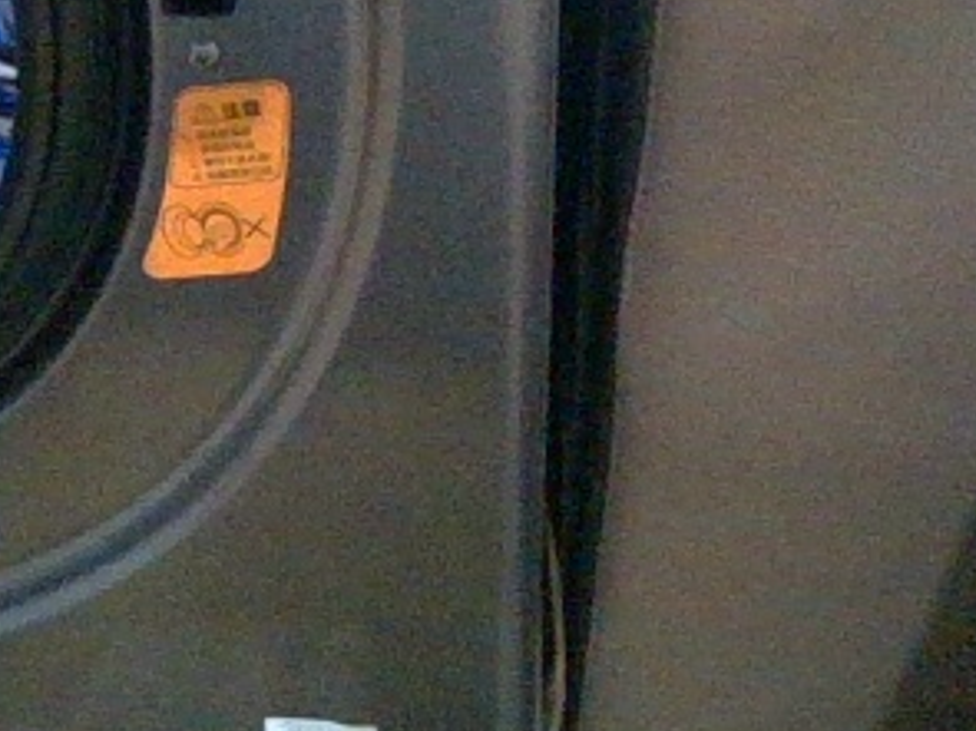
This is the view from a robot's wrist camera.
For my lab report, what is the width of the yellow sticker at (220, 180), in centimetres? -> Around 3.3cm
